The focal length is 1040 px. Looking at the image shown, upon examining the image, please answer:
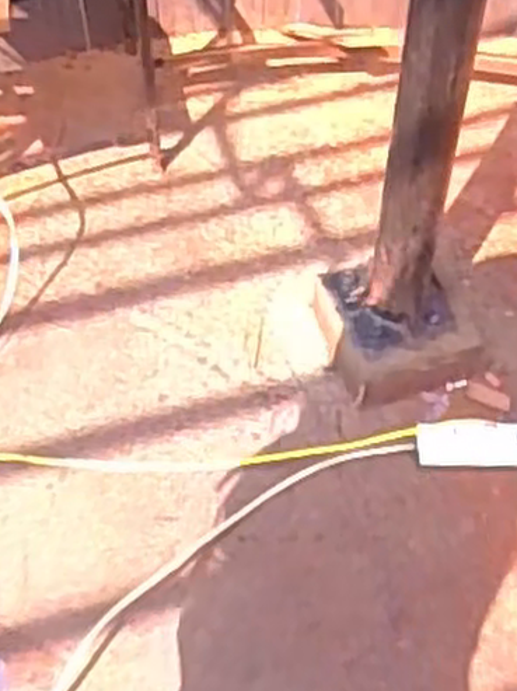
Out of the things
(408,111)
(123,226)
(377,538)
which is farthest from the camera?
(123,226)

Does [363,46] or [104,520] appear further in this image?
[363,46]

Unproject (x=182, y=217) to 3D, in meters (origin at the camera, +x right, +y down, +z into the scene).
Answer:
(-0.133, -0.223, 1.799)

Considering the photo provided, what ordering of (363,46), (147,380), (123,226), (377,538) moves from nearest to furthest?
(377,538), (147,380), (123,226), (363,46)

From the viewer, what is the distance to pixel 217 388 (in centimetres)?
161.0

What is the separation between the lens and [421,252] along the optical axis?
4.626 feet

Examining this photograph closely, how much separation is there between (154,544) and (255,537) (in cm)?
13.7

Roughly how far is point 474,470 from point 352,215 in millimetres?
526

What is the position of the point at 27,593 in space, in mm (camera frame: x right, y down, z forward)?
(-305, 322, 1428)

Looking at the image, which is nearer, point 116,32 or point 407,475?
point 407,475

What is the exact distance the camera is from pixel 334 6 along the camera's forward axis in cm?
207.1

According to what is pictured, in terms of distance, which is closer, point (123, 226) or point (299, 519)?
point (299, 519)

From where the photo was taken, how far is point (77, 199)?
182.8 cm

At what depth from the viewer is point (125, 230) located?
178.6 centimetres

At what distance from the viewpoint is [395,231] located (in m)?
1.405

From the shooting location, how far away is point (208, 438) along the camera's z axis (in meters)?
1.551

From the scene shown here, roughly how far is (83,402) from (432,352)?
1.707 feet

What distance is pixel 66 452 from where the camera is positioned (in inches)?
60.26

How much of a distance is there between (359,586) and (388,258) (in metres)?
0.437

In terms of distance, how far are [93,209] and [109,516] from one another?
577mm

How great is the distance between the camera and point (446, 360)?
1.533 meters

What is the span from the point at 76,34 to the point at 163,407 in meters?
0.836

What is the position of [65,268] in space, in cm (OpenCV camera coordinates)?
(-32.1, -12.9, 171.8)
